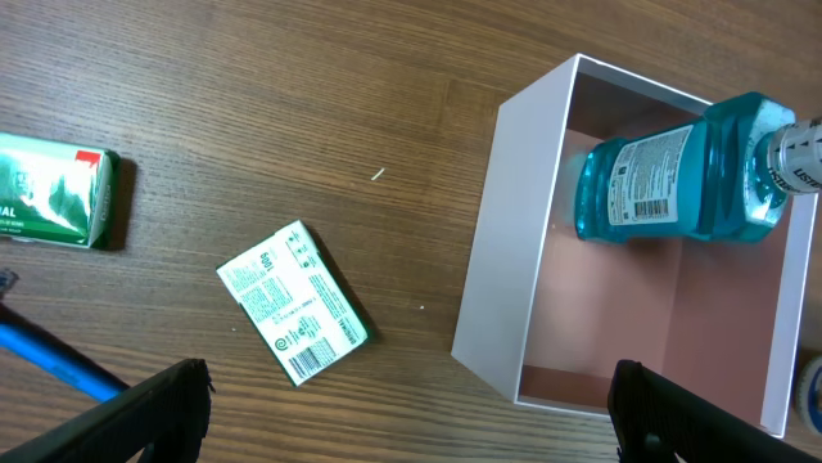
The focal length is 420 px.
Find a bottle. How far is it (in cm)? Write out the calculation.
Position in the image: (698, 180)
Opposite edges: (697, 119), (698, 239)
Size in pixels = √((698 - 697)² + (239 - 119)²) = 120 px
Real size ≈ 6.7 cm
Depth = focal length · real size / size in pixels = 420 · 6.7 / 120 = 23.4 cm
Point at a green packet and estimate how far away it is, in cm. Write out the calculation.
Position in the image: (58, 175)
Opposite edges: (47, 240), (60, 143)
Size in pixels = √((60 - 47)² + (240 - 143)²) = 98 px
Real size ≈ 5.2 cm
Depth = focal length · real size / size in pixels = 420 · 5.2 / 98 = 22.3 cm
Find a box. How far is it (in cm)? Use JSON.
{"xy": [677, 304], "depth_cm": 34.6}
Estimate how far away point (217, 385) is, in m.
0.262
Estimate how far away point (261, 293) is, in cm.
24.4
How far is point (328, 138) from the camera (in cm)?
28.3
